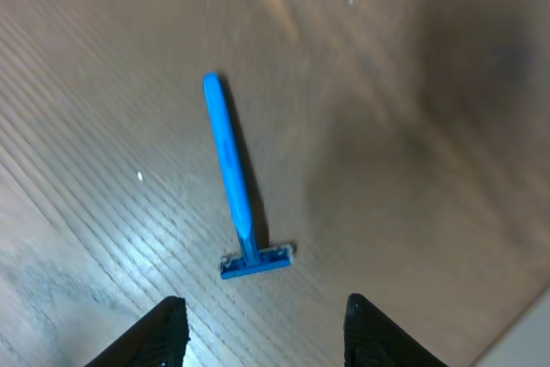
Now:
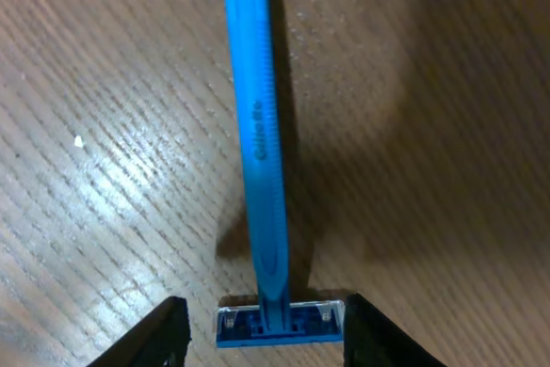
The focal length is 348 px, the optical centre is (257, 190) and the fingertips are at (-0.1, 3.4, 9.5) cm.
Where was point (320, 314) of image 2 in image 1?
[277, 252]
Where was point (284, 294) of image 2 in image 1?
[251, 235]
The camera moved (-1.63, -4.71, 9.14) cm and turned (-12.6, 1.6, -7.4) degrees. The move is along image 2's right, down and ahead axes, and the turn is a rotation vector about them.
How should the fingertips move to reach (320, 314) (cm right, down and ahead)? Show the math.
Same point in image 1: (277, 252)
Lens distortion: small
Without the rotation = (277, 252) rotated by (12.6, -1.6, 7.4) degrees = (264, 176)
Shift in y = 176 − 314 = -138 px
Pixels from centre = 176 − 190 = -14 px
Depth = (focal length × move down − pixels from centre × move ahead) ÷ shift = (348 × (-4.71) − (-14) × 9.14) ÷ (-138) = (-1639.08 − (-127.96)) ÷ (-138) = -1511.12 ÷ (-138) = 11.0 cm
Right of the camera = (x − centre x) × depth ÷ focal length = (320 − 257) × 11.0 ÷ 348 = 2.0 cm
Down from the camera = (y − centre y) × depth ÷ focal length = (314 − 190) × 11.0 ÷ 348 = 3.9 cm
From the fingertips = (right, down, depth) − fingertips = (2.0, 3.9, 11.0) − (-0.1, 3.4, 9.5) = (2.1, 0.5, 1.5) cm
Would closing now pinch that exact spot? maybe
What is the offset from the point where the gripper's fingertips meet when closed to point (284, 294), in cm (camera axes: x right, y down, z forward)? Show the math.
Same point in image 1: (251, 235)
Lens distortion: small
Without the rotation = (251, 235) rotated by (12.6, -1.6, 7.4) degrees = (241, 157)
Shift in y = 157 − 294 = -137 px
Pixels from centre = 157 − 190 = -33 px
Depth = (focal length × move down − pixels from centre × move ahead) ÷ shift = (348 × (-4.71) − (-33) × 9.14) ÷ (-137) = (-1639.08 − (-301.62)) ÷ (-137) = -1337.46 ÷ (-137) = 9.8 cm
Right of the camera = (x − centre x) × depth ÷ focal length = (284 − 257) × 9.8 ÷ 348 = 0.8 cm
Down from the camera = (y − centre y) × depth ÷ focal length = (294 − 190) × 9.8 ÷ 348 = 2.9 cm
From the fingertips = (right, down, depth) − fingertips = (0.8, 2.9, 9.8) − (-0.1, 3.4, 9.5) = (0.9, -0.5, 0.3) cm
Would closing now pinch that exact spot? yes
